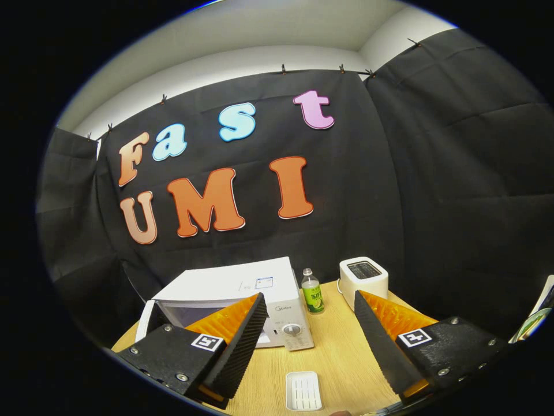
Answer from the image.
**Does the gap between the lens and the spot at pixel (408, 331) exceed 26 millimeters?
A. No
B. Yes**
B

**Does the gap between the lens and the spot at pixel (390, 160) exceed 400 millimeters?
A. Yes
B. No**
A

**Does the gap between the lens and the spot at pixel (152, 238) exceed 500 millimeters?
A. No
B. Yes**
B

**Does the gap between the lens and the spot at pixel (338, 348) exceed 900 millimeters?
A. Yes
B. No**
B

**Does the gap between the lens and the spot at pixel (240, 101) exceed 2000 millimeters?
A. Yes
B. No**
B

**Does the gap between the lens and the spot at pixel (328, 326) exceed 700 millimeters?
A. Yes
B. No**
B

